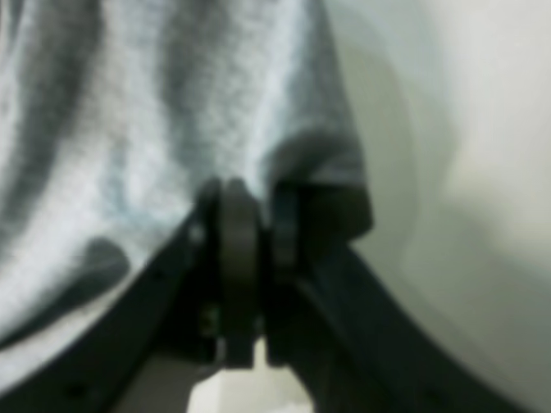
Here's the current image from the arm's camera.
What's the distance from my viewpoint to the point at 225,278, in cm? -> 9.3
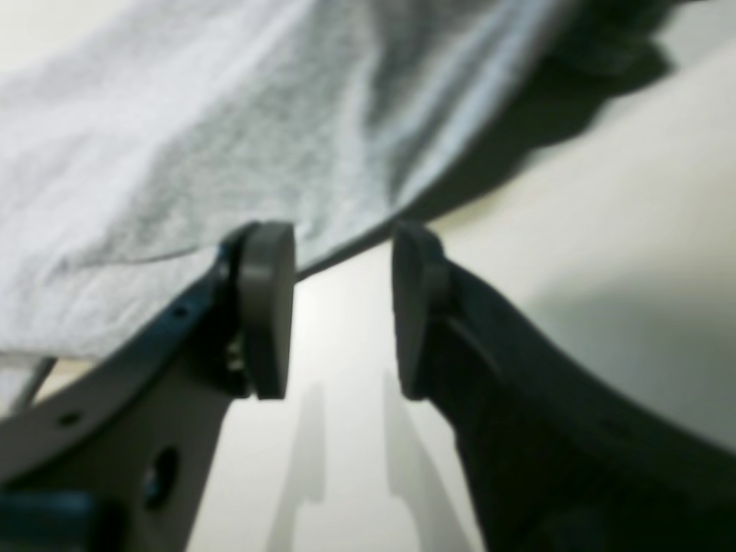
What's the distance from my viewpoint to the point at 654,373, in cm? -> 15.7
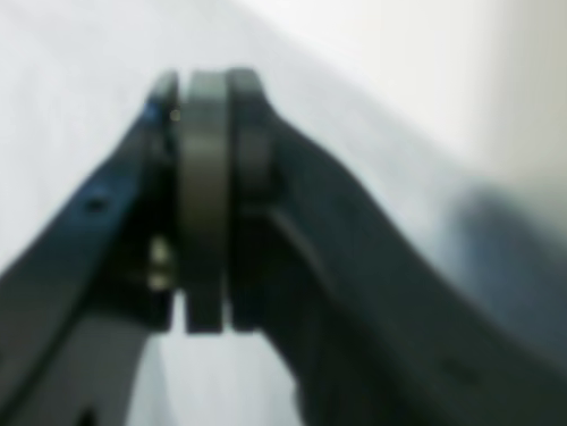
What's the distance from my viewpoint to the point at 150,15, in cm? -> 20.8
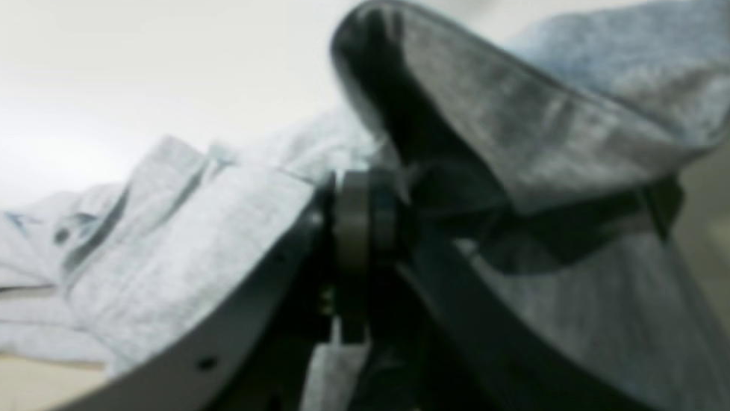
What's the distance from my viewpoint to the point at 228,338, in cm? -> 6.2
